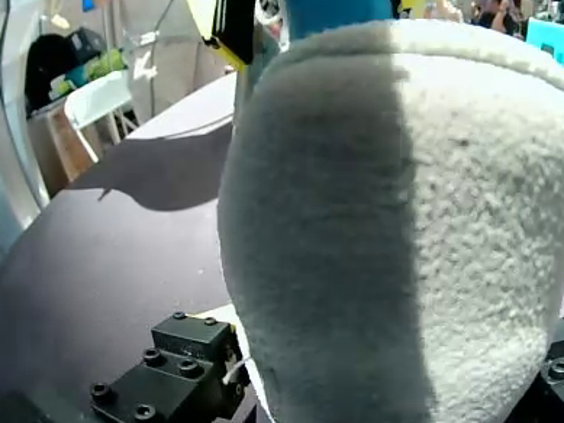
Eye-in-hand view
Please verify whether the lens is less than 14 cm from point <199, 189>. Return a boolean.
false

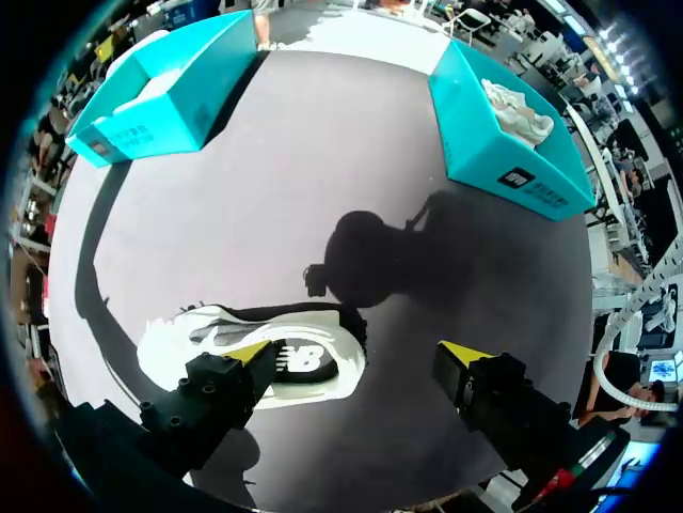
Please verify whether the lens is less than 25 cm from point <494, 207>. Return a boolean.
false

